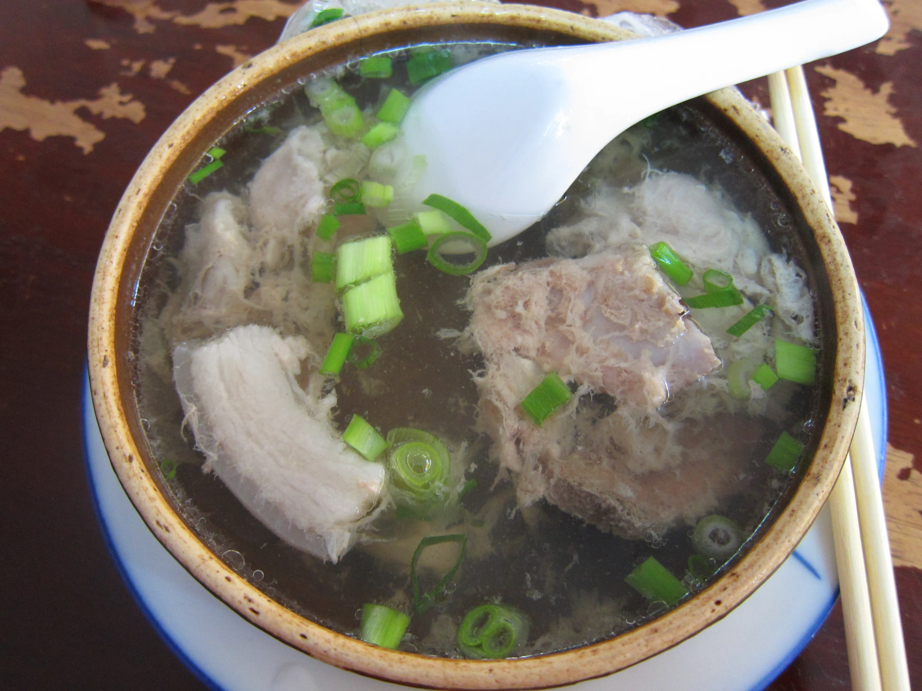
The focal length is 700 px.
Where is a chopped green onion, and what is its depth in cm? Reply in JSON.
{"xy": [414, 578], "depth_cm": 13.5}
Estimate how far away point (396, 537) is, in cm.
13.8
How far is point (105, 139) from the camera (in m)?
0.202
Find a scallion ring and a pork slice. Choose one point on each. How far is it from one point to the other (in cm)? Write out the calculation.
Scallion ring: pixel (457, 250), depth ≈ 15.9 cm
Pork slice: pixel (593, 325), depth ≈ 14.7 cm
Gap in the image plane ≈ 3.3 cm
Depth gap = 15.9 − 14.7 = 1.2 cm
Straight-line distance = √(gap in the image plane² + depth gap²) = √(3.3² + 1.2²) = 3.5 cm
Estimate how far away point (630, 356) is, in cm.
14.3
